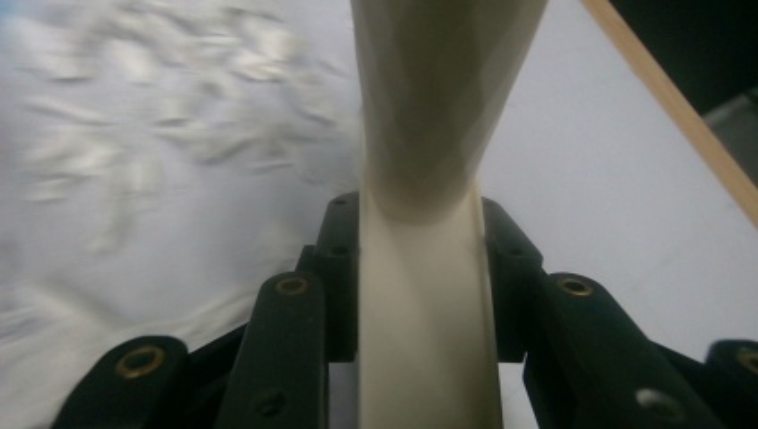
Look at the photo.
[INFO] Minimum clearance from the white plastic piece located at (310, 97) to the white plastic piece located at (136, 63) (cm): 5
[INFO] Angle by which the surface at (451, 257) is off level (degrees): 25
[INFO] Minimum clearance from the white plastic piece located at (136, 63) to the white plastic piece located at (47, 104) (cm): 2
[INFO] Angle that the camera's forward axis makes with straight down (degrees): 33
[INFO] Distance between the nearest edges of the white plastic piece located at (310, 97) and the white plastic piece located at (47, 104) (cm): 7
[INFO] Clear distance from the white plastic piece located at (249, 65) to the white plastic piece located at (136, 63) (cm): 3
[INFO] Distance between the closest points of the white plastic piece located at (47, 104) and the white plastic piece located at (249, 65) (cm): 5
